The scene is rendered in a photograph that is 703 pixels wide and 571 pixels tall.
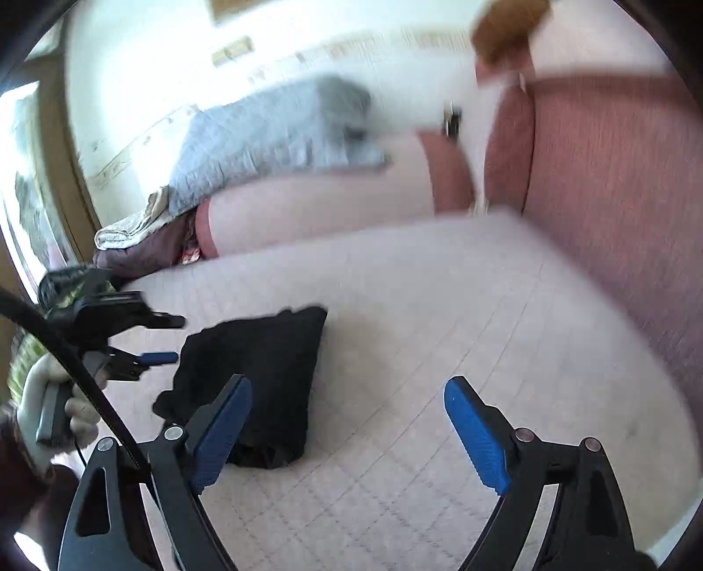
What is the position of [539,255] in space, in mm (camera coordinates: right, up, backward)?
(337, 82, -388)

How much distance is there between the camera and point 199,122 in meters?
0.685

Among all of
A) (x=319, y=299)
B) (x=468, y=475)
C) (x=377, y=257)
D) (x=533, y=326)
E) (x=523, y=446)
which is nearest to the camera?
(x=523, y=446)

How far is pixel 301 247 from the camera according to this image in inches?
24.83

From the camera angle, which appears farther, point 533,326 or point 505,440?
point 533,326

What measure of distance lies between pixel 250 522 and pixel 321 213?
657mm

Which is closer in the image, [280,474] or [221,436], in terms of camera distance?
[221,436]

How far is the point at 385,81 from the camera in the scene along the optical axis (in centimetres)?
67.8

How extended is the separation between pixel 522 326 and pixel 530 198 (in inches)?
19.31

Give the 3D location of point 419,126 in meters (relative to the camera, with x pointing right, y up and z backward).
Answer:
(0.237, 0.588, -0.749)

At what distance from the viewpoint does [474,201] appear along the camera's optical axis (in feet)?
2.050

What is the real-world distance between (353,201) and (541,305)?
0.500 m

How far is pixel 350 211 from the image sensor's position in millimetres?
660

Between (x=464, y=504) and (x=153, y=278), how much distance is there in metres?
0.925

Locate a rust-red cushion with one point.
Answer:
(615, 176)

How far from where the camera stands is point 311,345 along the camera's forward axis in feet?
0.949

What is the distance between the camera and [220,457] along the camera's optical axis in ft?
0.236

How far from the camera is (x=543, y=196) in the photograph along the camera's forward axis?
1.613 ft
